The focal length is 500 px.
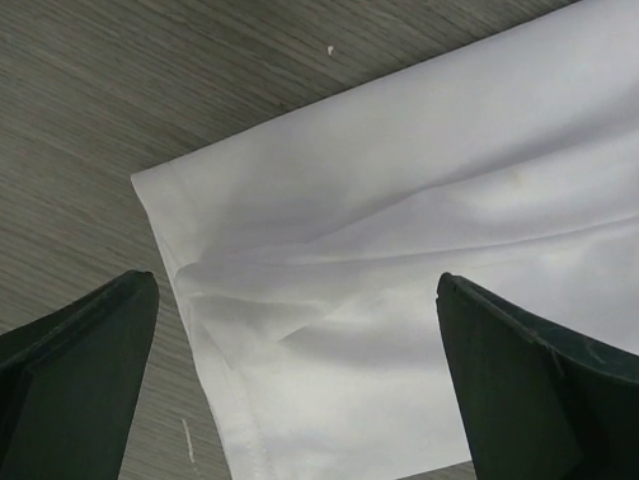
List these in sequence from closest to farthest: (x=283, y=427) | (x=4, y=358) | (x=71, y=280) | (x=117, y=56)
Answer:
(x=4, y=358)
(x=117, y=56)
(x=71, y=280)
(x=283, y=427)

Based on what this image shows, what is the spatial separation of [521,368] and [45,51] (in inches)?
7.67

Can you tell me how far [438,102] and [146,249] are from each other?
137mm

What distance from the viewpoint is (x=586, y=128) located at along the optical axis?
216 mm

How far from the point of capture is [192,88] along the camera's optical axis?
19.5cm

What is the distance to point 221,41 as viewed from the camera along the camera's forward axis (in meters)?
0.192

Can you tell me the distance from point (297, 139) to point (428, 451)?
16.6cm

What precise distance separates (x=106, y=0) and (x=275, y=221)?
10.7 centimetres

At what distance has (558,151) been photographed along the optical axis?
0.714 feet

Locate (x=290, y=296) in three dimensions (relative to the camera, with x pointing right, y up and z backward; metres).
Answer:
(-0.013, -0.025, -0.221)

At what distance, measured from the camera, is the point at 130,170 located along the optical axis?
0.657 feet

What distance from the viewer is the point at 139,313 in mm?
134

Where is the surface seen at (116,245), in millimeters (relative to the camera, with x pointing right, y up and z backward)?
(-86, -2, -207)

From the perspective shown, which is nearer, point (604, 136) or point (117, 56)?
point (117, 56)

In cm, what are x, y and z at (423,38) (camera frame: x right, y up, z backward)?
(4.2, 8.1, -20.0)

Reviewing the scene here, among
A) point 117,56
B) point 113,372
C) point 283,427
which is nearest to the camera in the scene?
point 113,372

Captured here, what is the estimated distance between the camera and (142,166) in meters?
0.200

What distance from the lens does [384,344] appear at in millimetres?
232

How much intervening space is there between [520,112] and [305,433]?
0.575 feet

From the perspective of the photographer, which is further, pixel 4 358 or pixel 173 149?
pixel 173 149

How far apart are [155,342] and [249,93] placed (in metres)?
0.116

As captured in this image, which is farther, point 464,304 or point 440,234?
point 440,234

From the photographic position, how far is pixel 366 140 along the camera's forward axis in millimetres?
207
